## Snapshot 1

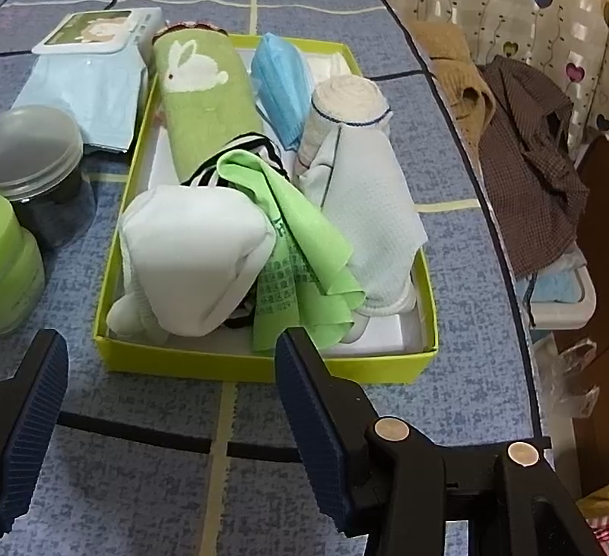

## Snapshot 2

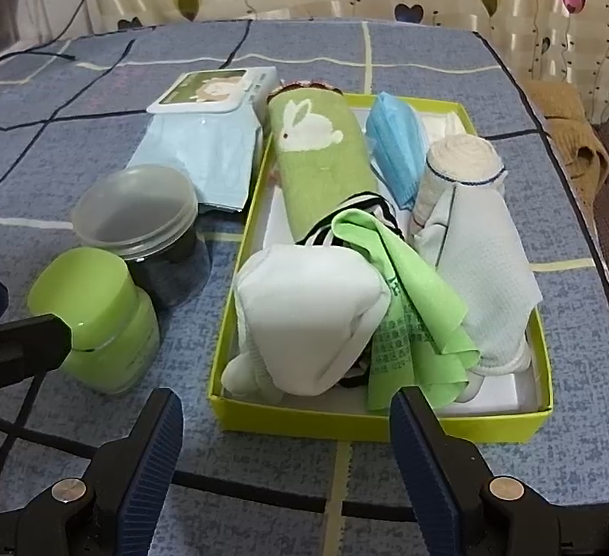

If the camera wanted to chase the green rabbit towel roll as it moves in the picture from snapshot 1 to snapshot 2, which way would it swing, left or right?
right
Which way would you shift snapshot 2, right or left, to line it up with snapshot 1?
left
